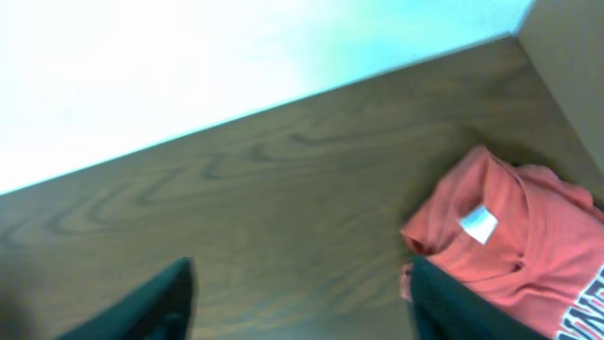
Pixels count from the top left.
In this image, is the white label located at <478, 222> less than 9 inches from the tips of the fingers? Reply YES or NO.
NO

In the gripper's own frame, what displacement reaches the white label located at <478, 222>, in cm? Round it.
19 right, 12 down, 20 forward

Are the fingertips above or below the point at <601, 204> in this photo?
below

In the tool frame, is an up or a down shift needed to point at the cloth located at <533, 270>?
down

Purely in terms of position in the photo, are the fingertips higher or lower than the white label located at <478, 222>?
lower

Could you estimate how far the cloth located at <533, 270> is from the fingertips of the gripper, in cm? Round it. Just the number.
33

